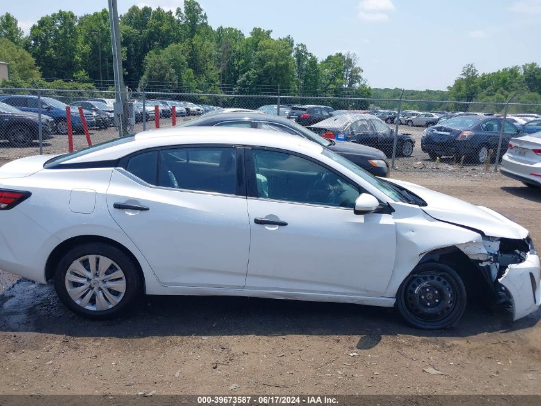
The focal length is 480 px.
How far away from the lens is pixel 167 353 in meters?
3.71

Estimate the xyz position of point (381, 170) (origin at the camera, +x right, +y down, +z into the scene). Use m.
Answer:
(2.02, -0.59, 8.75)

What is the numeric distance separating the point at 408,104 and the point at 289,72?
13780mm

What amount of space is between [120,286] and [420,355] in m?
2.52

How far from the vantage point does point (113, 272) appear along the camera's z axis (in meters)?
4.04

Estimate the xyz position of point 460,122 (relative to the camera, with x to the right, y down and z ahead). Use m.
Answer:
(5.89, -2.50, 14.89)

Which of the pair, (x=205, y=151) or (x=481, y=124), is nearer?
(x=205, y=151)

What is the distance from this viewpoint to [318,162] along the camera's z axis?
416cm

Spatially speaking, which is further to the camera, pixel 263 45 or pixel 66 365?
pixel 263 45

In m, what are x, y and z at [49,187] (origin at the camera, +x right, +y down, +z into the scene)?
(-1.86, -0.13, 4.04)

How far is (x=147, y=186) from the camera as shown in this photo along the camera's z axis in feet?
13.3

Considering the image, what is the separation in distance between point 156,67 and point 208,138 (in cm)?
5242

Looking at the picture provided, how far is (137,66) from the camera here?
260 ft

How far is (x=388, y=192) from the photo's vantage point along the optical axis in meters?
4.34

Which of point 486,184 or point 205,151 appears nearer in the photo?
point 205,151

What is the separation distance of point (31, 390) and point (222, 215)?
1.82 meters

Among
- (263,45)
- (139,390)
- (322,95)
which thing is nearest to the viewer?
(139,390)

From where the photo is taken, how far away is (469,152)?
14.6 m

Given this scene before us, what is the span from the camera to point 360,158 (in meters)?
8.80

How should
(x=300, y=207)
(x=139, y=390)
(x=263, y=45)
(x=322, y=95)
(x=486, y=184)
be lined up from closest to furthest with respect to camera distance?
(x=139, y=390) < (x=300, y=207) < (x=486, y=184) < (x=322, y=95) < (x=263, y=45)

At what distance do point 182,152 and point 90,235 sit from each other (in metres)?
1.03

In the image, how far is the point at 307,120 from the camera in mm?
21077

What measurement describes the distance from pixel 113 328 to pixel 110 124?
17879mm
